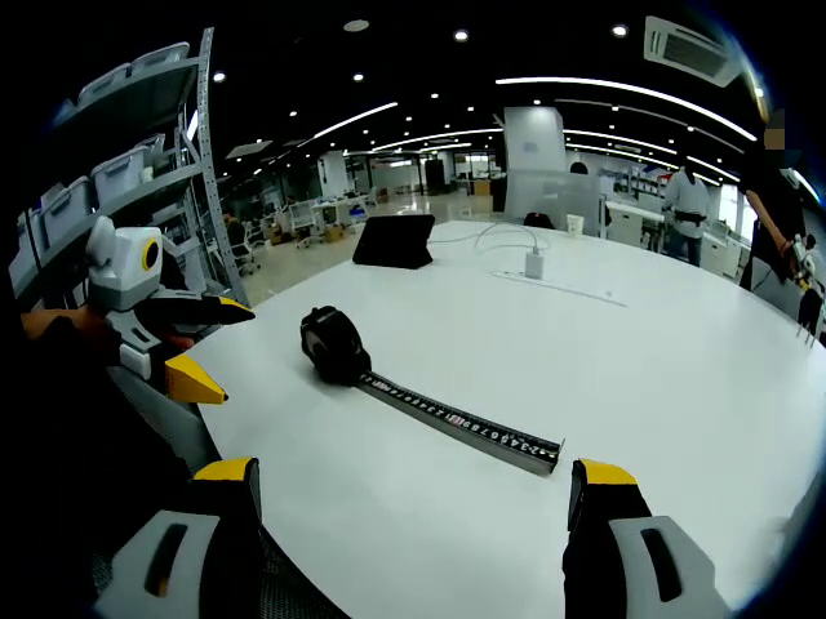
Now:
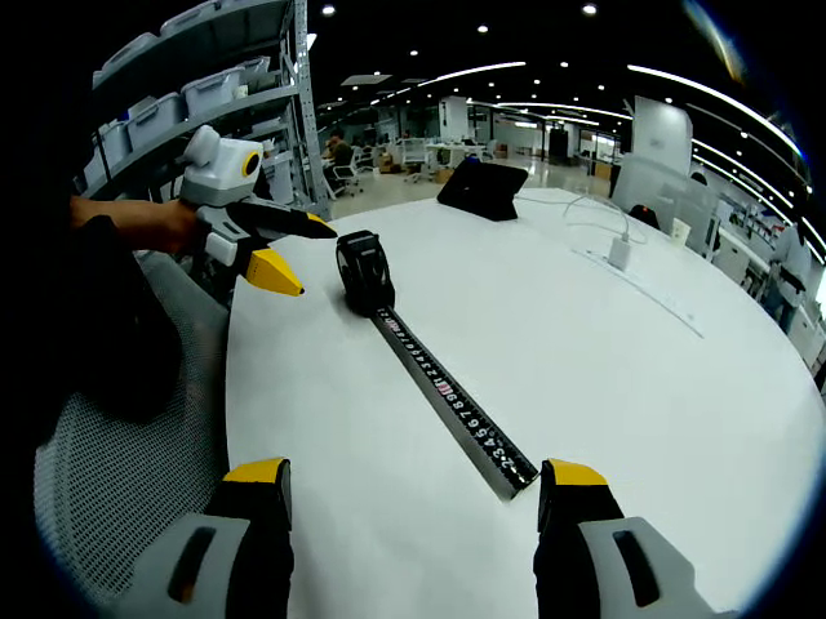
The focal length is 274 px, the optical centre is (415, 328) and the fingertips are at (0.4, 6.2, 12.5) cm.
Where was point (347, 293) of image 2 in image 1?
[320, 371]
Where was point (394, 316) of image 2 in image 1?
[378, 378]
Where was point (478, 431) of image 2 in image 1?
[501, 439]
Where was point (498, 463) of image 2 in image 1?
[529, 453]
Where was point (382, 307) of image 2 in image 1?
[363, 373]
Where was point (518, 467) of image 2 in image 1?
[544, 449]
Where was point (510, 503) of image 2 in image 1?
[549, 476]
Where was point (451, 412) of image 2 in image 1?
[472, 435]
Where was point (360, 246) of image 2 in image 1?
[330, 322]
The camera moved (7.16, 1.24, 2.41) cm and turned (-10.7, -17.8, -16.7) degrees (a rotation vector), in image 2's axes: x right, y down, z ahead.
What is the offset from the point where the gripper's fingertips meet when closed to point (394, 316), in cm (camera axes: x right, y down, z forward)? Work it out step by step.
In image 1: (378, 378)
Lens distortion: small
With the camera's turn undone = (378, 378) rotated by (10.7, 17.8, 16.7) degrees = (458, 326)
Parallax in x = 458 - 394 = 64 px
Pixels from centre = 458 - 415 = 43 px
Depth = (focal length · move right - pixels from centre · move ahead) / parallax = (274 · 7.16 - 43 · 2.41) / 64 = (1961.84 - 103.63) / 64 = 1858.21 / 64 = 29.0 cm
Right of the camera = (x - centre x) · depth / focal length = (394 - 415) · 29.0 / 274 = -2.2 cm
Down from the camera = (y - centre y) · depth / focal length = (316 - 328) · 29.0 / 274 = -1.3 cm
From the fingertips = (right, down, depth) - fingertips = (-2.2, -1.3, 29.0) - (0.4, 6.2, 12.5) = (-2.6, -7.5, 16.5) cm
If I closed now, would that point be between the fingertips? no
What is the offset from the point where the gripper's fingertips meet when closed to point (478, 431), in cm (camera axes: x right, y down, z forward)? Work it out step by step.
In image 1: (501, 439)
Lens distortion: small
With the camera's turn undone = (501, 439) rotated by (10.7, 17.8, 16.7) degrees = (564, 428)
Parallax in x = 564 - 478 = 86 px
Pixels from centre = 564 - 415 = 149 px
Depth = (focal length · move right - pixels from centre · move ahead) / parallax = (274 · 7.16 - 149 · 2.41) / 86 = (1961.84 - 359.09) / 86 = 1602.75 / 86 = 18.6 cm
Right of the camera ≈ 4.6 cm
Down from the camera ≈ 7.5 cm
From the fingertips = (right, down, depth) - fingertips = (4.6, 7.5, 18.6) - (0.4, 6.2, 12.5) = (4.2, 1.3, 6.1) cm
If I closed now, would that point be between the fingertips? no
